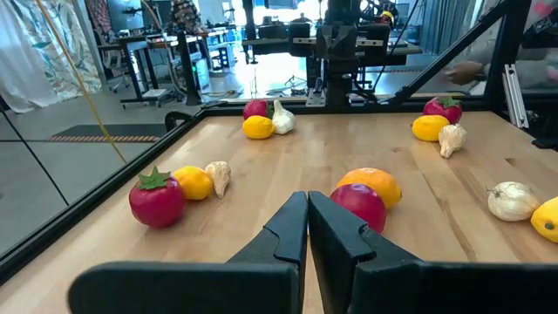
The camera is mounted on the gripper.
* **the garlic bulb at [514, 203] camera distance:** 12.4in
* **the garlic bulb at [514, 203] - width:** 1.9in
